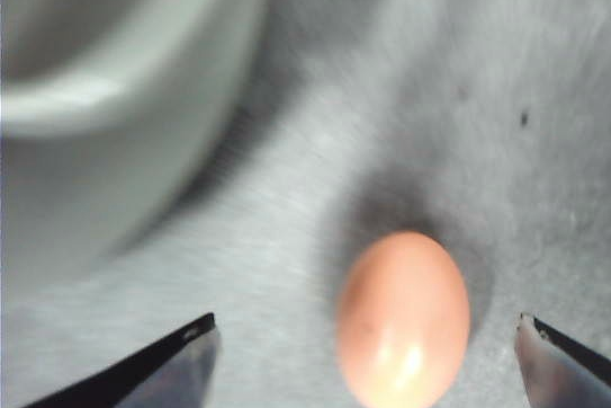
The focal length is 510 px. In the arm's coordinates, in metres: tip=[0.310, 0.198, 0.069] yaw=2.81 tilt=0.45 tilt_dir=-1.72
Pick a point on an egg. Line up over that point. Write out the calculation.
Egg: pixel (404, 322)
Where the gripper would land: (374, 317)
Offset right in the picture ≈ 0.010 m
Offset up in the picture ≈ -0.002 m
Picture right, in the arm's axes = (cos(yaw), sin(yaw)) = (cos(2.81), sin(2.81)) = (-0.946, 0.326)
Picture up, in the arm's axes = (-sin(yaw), cos(yaw)) = (-0.326, -0.946)
Move = offset right × picture right + offset up × picture up = 0.010 × (-0.946, 0.326) + (-0.002) × (-0.326, -0.946) = (-0.009, 0.005) m
Target = tip + move = (0.310, 0.198) + (-0.009, 0.005) = (0.301, 0.203) m
Distance to move = √((-0.009)² + 0.005²) = 0.010 m
Lined up before the move (within 0.02 m)? 0.010 < 0.02, so yes
